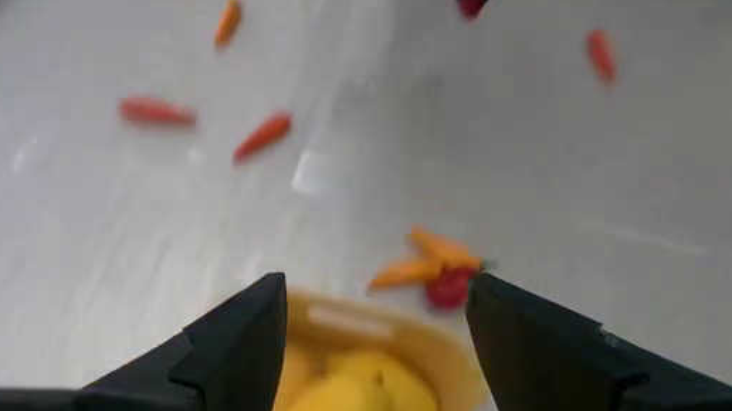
checking depth order, the yellow rounded fruits @ (353, 401) or point (508, 241) nearer the camera?
the yellow rounded fruits @ (353, 401)
From the viewpoint of this shot, is point (152, 318) under 120 millimeters away?
no
From the camera, how far is point (168, 118) (millimetres)?
349 millimeters
depth from camera for point (322, 163)
Answer in millimetres.
356 millimeters
i need the depth for point (444, 67)
Answer in millimetres.
421 millimeters
what is distance of point (74, 169) to the camera
Answer in millimetres.
321 millimeters
Camera distance of point (204, 245) (millimetres)?
312 millimeters
I'd like to know the distance between the yellow rounded fruits @ (353, 401) and point (168, 118). Answer in millimetres.
260 millimeters
